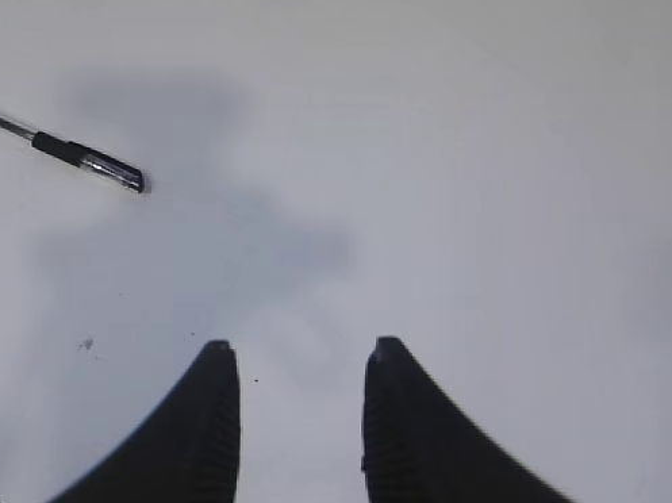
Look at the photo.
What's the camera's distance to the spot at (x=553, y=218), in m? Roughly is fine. 0.41 meters or so.
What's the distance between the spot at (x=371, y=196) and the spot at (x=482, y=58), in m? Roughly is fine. roughly 0.12 meters
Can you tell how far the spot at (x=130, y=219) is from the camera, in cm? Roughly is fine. 38 centimeters from the camera.
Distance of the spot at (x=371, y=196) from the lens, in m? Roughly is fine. 0.40 meters.
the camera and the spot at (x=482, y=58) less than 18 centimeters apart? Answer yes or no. No
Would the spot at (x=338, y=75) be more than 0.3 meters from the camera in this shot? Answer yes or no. Yes
